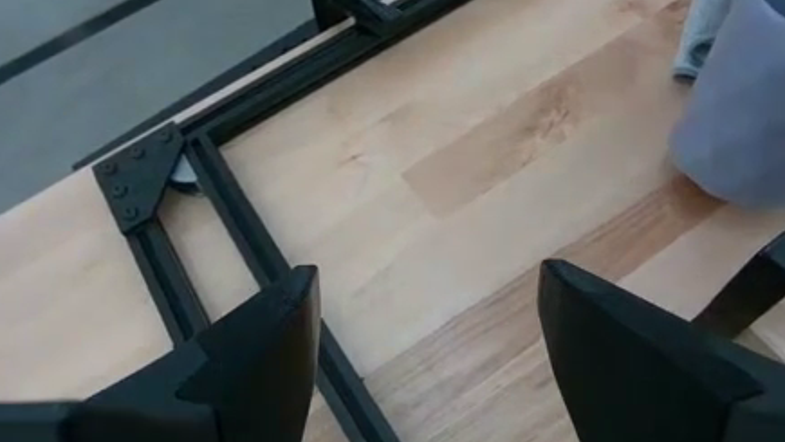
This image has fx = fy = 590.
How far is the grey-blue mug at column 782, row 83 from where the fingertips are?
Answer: 22.5 centimeters
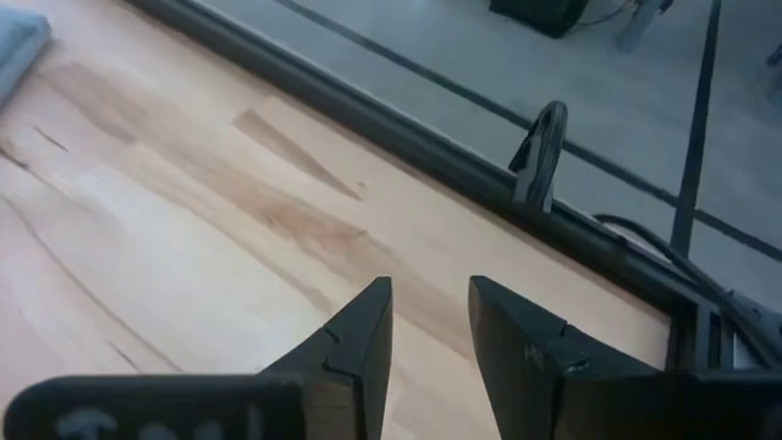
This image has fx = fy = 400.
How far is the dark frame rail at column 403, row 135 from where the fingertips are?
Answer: 17.8 centimeters
